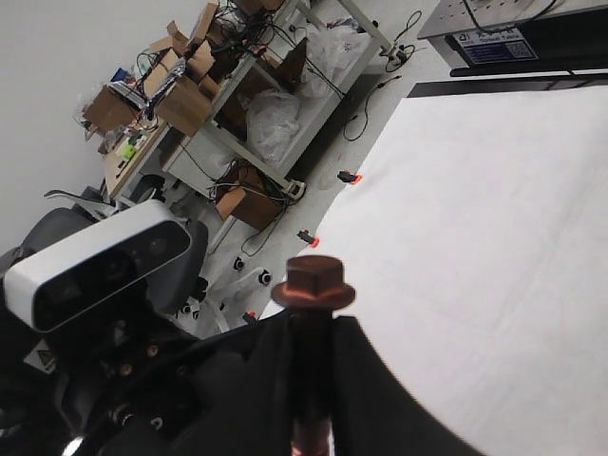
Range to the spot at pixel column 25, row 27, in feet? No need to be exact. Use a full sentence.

The distance between the lens and the spot at pixel column 25, row 27 is 11 ft.

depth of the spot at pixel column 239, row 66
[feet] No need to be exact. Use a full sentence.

The distance between the lens and the spot at pixel column 239, row 66 is 8 ft.

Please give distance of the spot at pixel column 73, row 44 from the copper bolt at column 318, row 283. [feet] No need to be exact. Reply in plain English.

Straight-line distance, the spot at pixel column 73, row 44 to the copper bolt at column 318, row 283: 14 ft.

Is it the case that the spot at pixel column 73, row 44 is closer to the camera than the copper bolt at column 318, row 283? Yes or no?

no

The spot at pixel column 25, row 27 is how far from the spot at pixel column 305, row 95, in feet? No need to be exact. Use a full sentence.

Going straight from the spot at pixel column 305, row 95 to the spot at pixel column 25, row 27 covers 7 ft.

